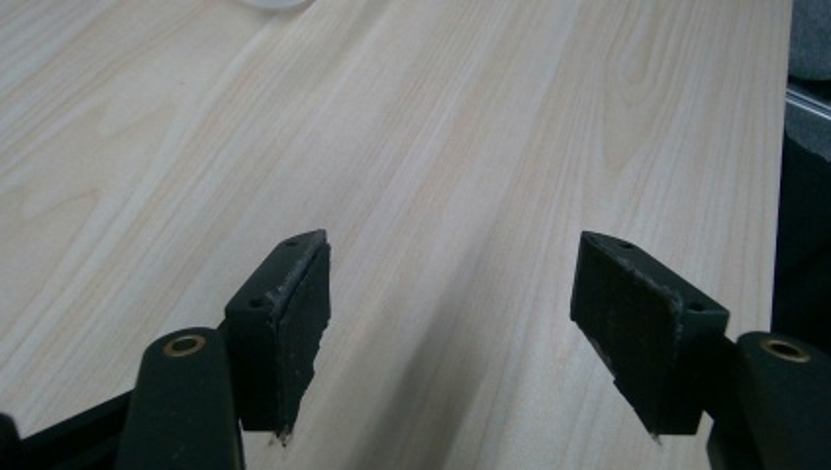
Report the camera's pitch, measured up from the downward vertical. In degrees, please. 24
